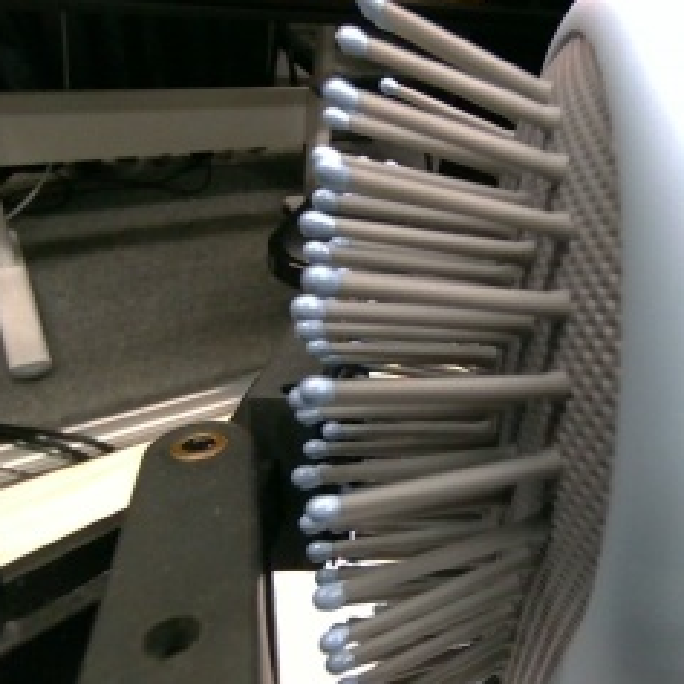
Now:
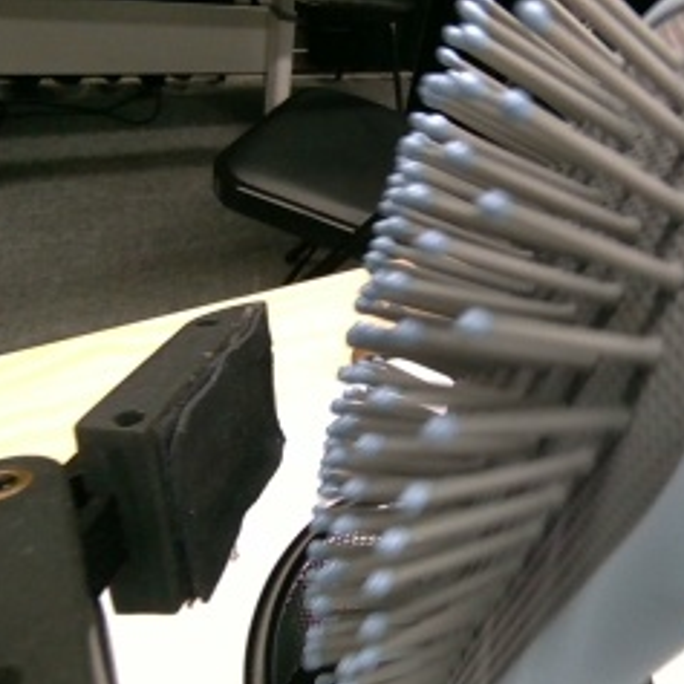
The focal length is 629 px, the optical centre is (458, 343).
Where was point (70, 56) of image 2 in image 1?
[131, 141]
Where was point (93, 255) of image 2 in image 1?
[152, 320]
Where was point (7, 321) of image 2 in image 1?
[78, 385]
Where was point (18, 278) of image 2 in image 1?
[87, 344]
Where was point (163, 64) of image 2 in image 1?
[211, 143]
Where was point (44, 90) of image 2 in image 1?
[105, 167]
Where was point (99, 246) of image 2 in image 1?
[157, 311]
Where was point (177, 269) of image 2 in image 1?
[228, 331]
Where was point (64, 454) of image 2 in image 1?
hidden
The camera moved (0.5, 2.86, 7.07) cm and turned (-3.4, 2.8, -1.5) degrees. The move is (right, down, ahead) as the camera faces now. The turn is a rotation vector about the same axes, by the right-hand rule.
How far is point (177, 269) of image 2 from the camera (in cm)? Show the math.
In image 1: (228, 331)
Lens distortion: small
Without the rotation = (228, 331) rotated by (3.4, -2.8, 1.5) degrees = (193, 286)
Shift in y = 286 − 269 = 17 px
Pixels from centre = 286 − 343 = -57 px
Depth = (focal length × move down − pixels from centre × move ahead) / shift = (629 × 2.86 − (-57) × 7.07) / 17 = (1798.94 − (-402.99)) / 17 = 2201.93 / 17 = 129.5 cm
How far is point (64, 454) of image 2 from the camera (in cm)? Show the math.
In image 1: hidden, so can't triangulate
Depth ≈ 27.3 cm
